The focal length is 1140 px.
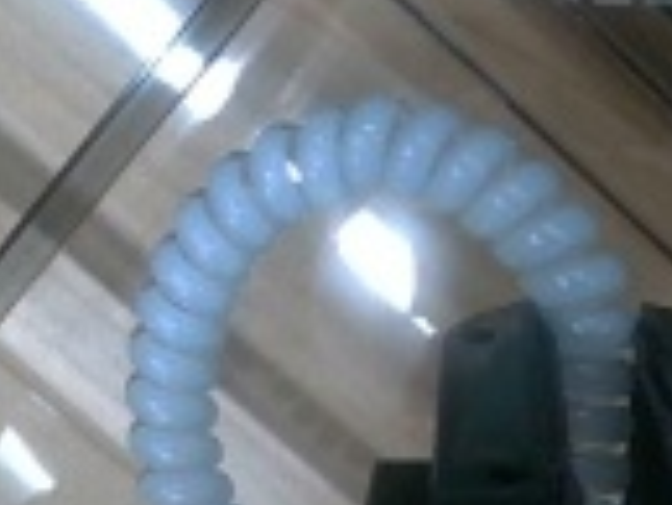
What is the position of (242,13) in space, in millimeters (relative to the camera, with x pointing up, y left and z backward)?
(33, 12, -163)

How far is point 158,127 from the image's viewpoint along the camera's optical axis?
0.17 metres

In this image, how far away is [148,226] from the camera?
16.7 cm

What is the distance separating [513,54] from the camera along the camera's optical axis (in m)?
0.16

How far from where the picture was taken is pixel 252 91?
16.4cm

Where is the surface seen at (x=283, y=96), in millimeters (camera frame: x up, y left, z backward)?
(22, 7, -164)

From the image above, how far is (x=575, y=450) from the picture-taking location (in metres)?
0.11

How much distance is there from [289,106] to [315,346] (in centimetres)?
3.4

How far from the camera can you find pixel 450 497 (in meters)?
0.08

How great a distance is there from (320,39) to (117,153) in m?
0.03

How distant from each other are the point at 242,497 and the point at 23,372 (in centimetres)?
3.6

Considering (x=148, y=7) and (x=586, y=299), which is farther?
(x=148, y=7)

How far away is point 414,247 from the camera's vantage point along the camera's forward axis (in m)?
0.16

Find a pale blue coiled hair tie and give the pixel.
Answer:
(252, 294)

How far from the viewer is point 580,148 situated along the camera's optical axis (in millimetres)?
161

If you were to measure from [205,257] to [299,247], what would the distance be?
5.5cm
